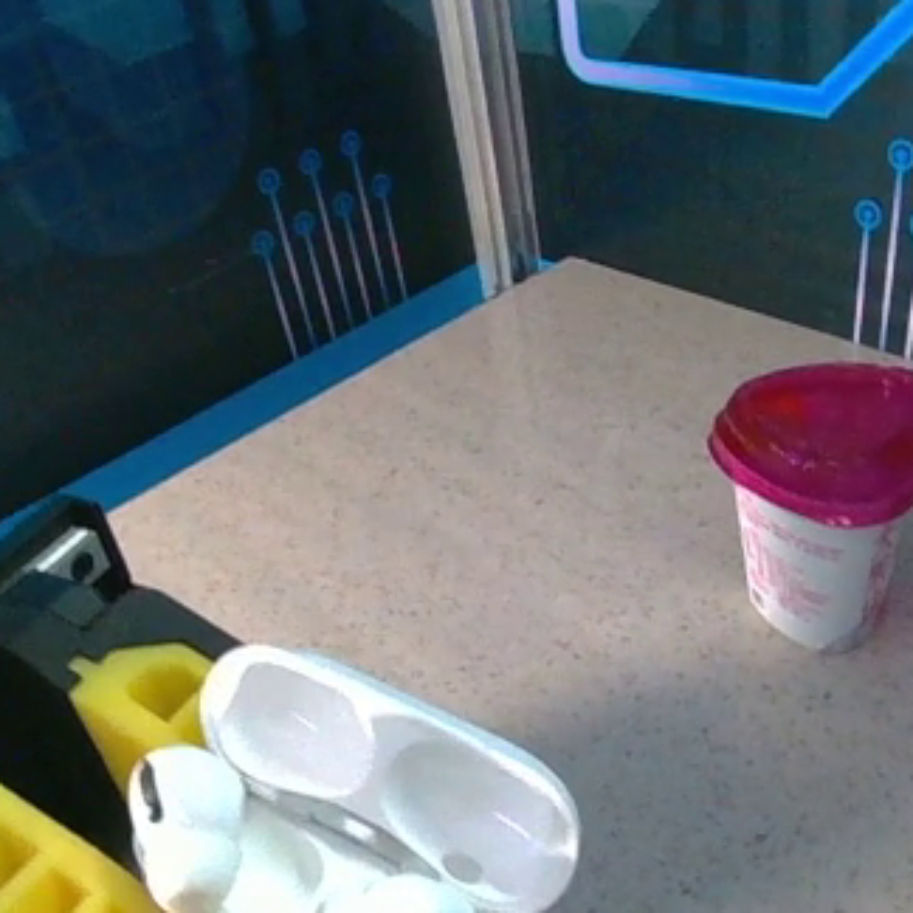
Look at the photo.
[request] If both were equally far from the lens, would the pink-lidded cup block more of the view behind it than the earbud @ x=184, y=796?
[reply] Yes
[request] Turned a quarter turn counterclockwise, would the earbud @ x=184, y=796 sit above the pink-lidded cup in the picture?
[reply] No
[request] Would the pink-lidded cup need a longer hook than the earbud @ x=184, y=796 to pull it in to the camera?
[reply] Yes
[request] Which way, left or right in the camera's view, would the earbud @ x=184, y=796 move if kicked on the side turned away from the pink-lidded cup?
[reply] Right
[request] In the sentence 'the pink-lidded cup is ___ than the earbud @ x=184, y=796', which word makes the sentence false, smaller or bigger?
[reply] Smaller
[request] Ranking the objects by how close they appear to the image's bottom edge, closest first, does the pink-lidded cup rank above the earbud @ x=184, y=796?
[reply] No
